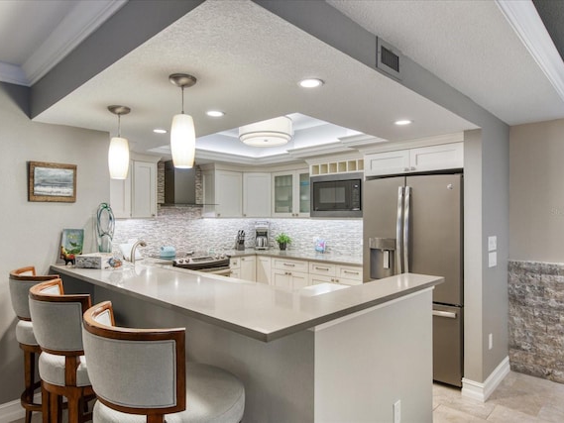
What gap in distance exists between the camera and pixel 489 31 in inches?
72.2

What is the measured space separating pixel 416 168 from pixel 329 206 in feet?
4.55

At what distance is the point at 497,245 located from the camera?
3474 mm

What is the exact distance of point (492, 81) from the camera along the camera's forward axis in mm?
2532

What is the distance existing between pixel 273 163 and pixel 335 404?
4264 mm

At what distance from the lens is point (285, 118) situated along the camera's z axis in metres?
3.63

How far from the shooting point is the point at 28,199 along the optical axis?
2.70 meters

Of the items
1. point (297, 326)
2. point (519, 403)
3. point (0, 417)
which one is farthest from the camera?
point (519, 403)

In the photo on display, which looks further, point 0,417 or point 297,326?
point 0,417

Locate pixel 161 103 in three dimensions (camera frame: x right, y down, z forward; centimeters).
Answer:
(-78, -69, 236)

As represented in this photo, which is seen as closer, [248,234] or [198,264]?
[198,264]

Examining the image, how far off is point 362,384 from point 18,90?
2999 mm

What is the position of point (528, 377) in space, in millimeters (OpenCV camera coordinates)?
(2315, 1564, 3550)

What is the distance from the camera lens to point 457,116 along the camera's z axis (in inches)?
107

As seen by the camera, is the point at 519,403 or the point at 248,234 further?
the point at 248,234

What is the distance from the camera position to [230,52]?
5.35 ft

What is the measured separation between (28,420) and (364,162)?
140 inches

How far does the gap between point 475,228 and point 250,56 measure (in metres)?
2.47

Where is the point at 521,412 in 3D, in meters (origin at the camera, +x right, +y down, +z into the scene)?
(1.84, 1.55, 2.91)

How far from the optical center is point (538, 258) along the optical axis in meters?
3.61

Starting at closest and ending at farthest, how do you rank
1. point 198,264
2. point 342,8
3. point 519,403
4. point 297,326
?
point 297,326 → point 342,8 → point 519,403 → point 198,264

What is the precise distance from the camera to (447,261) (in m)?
3.30

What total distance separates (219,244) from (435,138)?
3.58 meters
